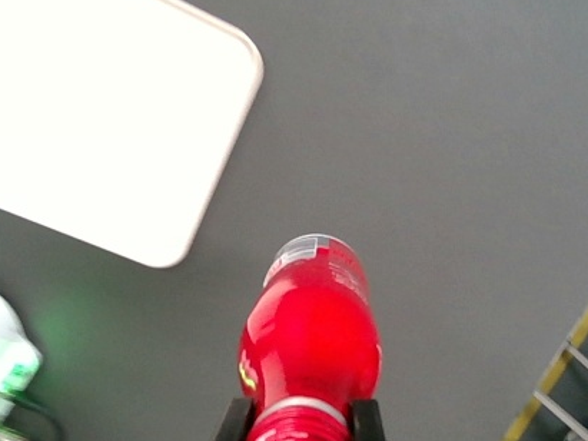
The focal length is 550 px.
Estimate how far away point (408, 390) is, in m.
0.70
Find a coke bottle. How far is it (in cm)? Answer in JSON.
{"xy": [306, 377], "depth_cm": 15.4}
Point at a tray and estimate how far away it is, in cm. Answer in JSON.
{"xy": [40, 80], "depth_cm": 52.7}
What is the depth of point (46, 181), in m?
0.56
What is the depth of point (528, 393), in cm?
72.3
